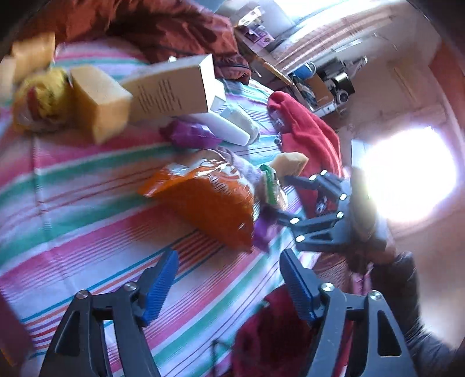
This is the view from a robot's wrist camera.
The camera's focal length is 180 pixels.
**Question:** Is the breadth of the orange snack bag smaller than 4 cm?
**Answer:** No

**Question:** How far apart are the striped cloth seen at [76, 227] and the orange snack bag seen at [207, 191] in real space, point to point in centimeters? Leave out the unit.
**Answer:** 11.5

